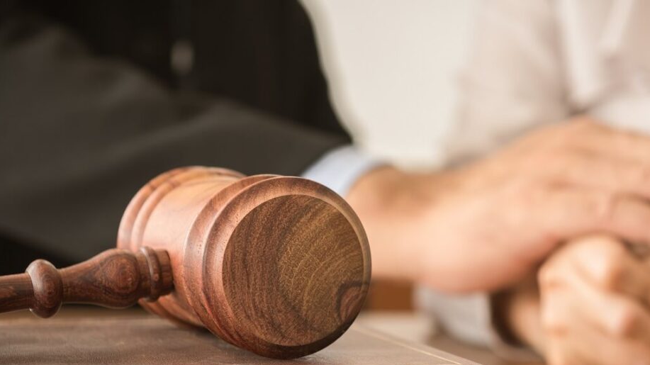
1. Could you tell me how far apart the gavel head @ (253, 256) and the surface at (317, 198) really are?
Approximately 2.6 cm.
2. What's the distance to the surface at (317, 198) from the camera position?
Approximately 37.0 cm.
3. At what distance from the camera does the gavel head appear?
Approximately 36.5 cm.
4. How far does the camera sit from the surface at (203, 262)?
Approximately 36.7 cm.
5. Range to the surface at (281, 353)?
Approximately 37.0 cm.
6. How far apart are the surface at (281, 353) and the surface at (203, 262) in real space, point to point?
Approximately 3.5 cm.
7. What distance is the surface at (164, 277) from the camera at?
Approximately 39.0 cm.
